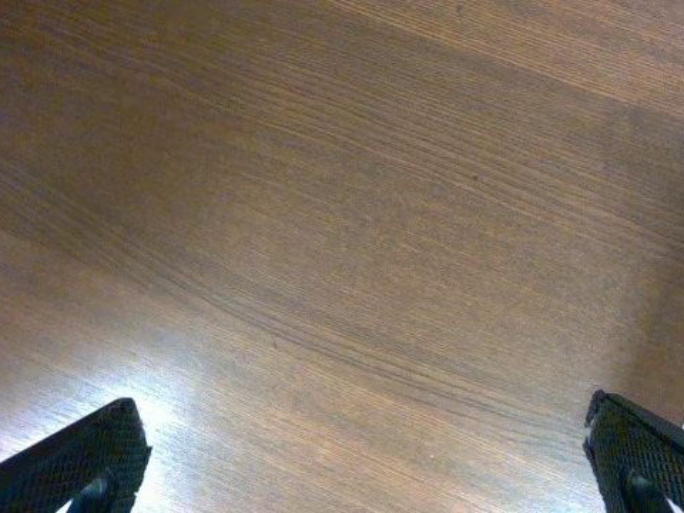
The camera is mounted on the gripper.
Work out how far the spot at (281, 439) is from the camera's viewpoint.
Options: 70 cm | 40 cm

40 cm

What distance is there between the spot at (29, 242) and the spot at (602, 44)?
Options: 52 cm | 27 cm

52 cm

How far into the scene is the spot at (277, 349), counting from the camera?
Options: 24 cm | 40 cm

40 cm

